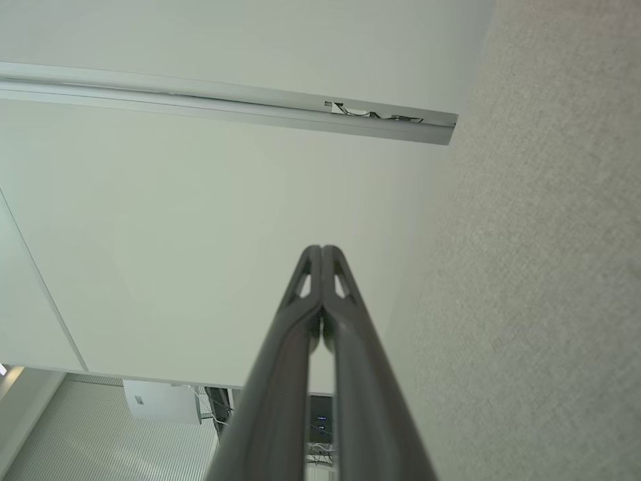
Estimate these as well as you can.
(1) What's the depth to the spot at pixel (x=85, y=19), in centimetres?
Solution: 54.2 centimetres
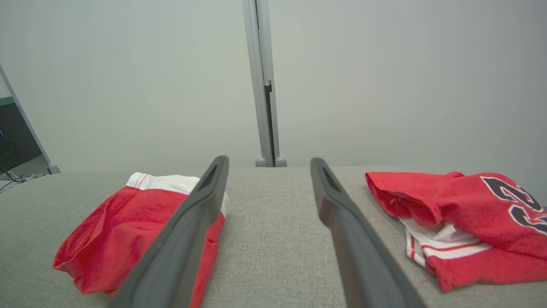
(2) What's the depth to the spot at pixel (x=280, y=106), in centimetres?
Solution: 65.0 centimetres
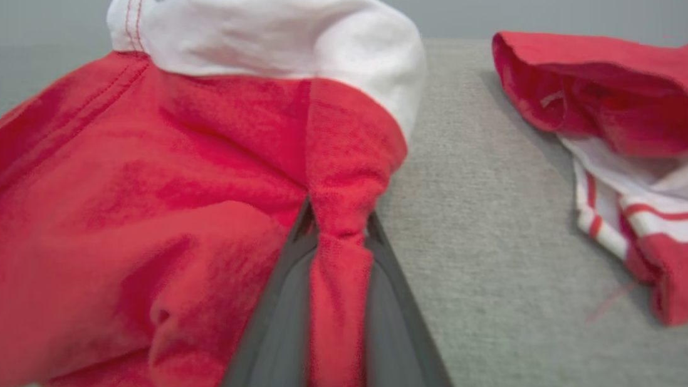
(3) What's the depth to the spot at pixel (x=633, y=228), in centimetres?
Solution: 11.1 centimetres
